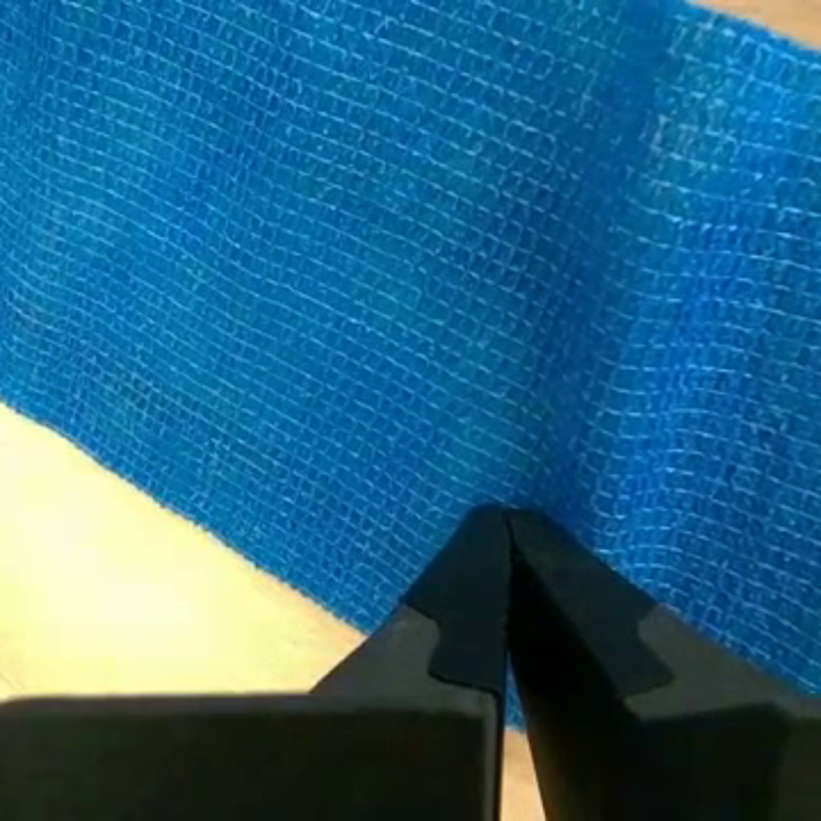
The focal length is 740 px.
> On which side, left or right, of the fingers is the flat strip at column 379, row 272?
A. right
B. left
B.
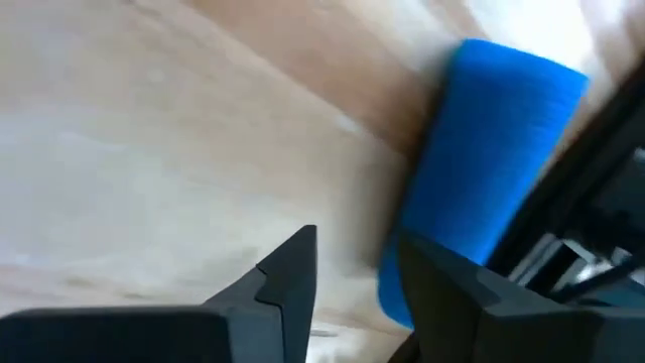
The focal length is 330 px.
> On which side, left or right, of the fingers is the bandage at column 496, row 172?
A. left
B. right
B.
